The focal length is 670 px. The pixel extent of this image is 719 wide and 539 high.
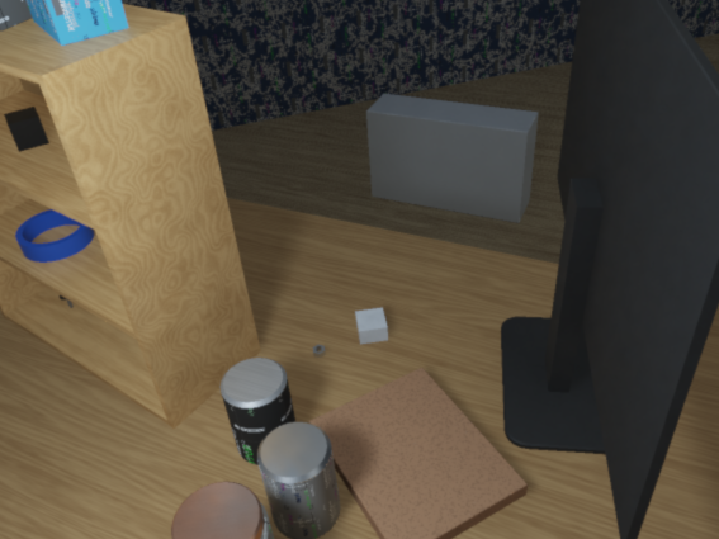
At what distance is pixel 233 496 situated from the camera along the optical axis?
1.915 feet

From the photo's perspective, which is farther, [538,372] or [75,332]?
[75,332]

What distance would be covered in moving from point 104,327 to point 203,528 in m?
0.502

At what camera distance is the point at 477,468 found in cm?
73.7

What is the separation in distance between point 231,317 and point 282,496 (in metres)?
0.271

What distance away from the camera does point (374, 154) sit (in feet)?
8.680

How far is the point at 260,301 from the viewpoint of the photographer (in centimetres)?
101.8

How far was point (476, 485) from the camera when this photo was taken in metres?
0.721

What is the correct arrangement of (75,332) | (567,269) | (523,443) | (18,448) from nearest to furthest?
(567,269)
(523,443)
(18,448)
(75,332)

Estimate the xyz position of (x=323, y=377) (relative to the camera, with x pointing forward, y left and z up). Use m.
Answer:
(0.887, 0.047, -0.142)

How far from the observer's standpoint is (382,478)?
0.736 metres

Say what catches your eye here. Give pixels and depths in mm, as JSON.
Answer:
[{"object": "monitor", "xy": [633, 240], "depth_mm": 545}, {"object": "can", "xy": [299, 480], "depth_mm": 640}, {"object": "block", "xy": [372, 325], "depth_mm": 924}]

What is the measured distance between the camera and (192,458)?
0.799 metres

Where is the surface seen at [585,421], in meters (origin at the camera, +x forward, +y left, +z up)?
(0.789, -0.265, -0.179)

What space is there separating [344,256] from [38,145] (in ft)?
1.573

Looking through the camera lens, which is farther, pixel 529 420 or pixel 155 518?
pixel 529 420

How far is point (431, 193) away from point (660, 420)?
222.3 cm

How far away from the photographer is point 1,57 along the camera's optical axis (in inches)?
23.56
